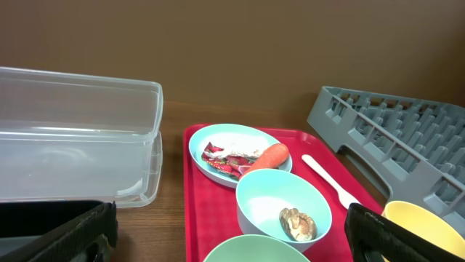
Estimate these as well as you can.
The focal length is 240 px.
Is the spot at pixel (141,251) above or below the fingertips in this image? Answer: below
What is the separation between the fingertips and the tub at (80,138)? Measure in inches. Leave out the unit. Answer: 15.4
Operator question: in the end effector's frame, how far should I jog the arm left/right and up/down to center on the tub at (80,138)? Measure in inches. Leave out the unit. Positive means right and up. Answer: -10.0, -4.3
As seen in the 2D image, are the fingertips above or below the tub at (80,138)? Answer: below
